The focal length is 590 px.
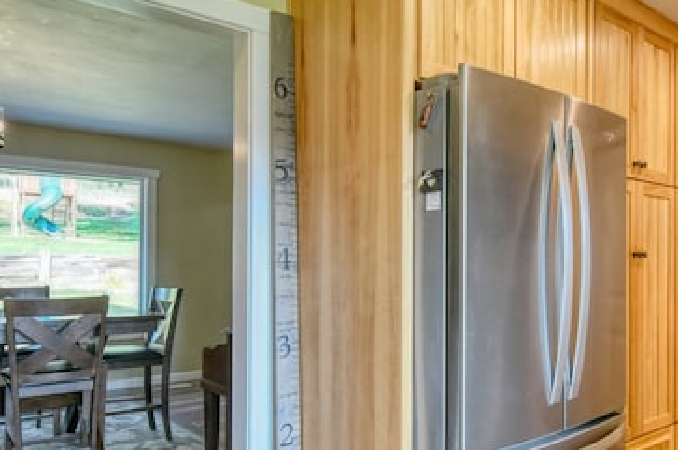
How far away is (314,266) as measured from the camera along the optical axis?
2.03 metres

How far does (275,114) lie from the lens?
213cm

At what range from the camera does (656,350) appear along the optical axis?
2547 mm

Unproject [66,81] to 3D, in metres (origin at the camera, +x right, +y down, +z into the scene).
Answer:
(-1.72, -0.91, 4.14)

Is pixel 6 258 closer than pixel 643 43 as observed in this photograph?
No

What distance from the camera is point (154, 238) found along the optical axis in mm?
5989

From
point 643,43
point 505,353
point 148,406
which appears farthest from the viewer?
point 148,406

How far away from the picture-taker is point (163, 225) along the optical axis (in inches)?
239

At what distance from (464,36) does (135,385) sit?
4.99 meters

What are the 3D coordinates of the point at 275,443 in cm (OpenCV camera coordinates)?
(-22, 77, 207)

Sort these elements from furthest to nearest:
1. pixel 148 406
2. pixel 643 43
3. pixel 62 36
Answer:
pixel 148 406, pixel 62 36, pixel 643 43

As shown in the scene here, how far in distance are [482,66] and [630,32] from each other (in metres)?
1.14

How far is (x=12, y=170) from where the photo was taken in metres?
5.33

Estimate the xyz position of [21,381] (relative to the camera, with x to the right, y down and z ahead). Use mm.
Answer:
(-1682, 854, 3382)

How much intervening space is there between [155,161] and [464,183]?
16.2 feet

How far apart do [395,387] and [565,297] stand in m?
0.59

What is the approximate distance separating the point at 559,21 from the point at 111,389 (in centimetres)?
503

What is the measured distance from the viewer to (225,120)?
5086 millimetres

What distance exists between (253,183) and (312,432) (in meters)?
0.87

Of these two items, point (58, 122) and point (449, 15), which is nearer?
point (449, 15)

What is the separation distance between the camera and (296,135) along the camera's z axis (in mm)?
2155

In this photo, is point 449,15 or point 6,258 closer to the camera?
point 449,15

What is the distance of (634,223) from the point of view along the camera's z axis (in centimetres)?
247
